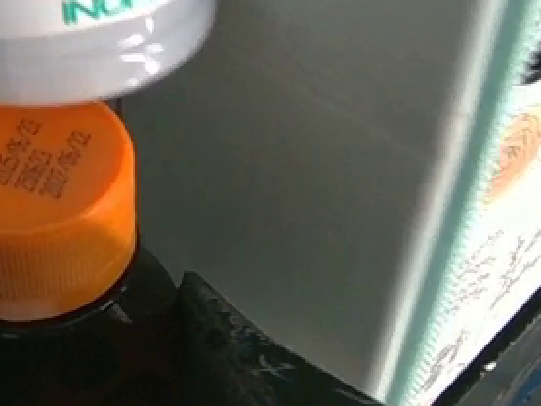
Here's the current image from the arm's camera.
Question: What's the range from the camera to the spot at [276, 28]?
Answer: 0.114 metres

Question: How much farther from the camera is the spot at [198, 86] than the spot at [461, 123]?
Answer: 0.030 metres

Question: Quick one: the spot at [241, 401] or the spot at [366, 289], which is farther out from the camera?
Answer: The spot at [366, 289]

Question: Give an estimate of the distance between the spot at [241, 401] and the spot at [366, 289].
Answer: 0.036 metres

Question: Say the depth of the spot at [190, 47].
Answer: 0.108 metres

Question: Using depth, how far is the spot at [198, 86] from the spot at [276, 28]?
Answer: 0.023 metres

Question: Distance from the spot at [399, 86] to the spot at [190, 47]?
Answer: 0.026 metres

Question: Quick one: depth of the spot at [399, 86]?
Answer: 0.105 metres

